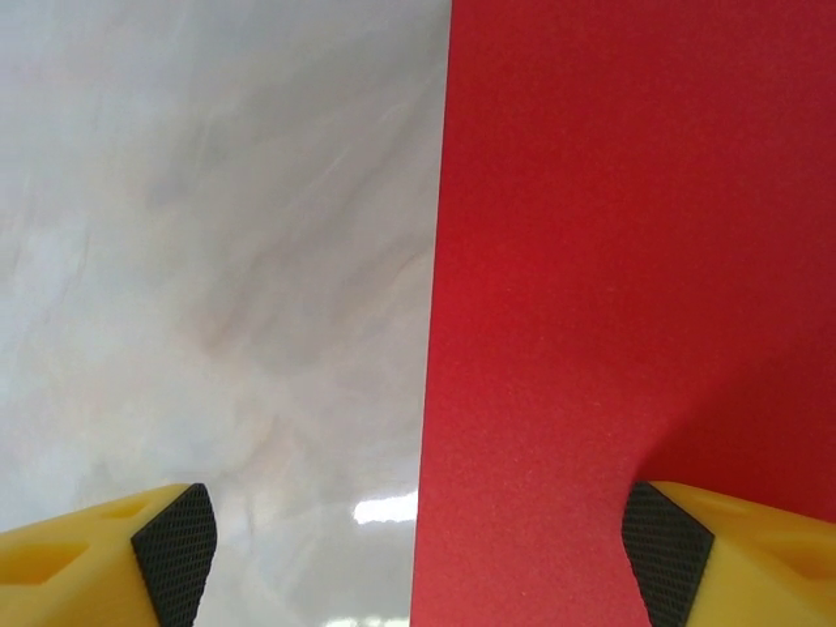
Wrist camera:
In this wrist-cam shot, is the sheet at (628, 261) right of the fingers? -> yes
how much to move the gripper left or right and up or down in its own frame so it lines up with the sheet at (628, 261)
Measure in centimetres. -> 3.2 centimetres right, 4.5 centimetres up
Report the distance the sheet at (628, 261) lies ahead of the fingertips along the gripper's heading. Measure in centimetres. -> about 0.6 centimetres
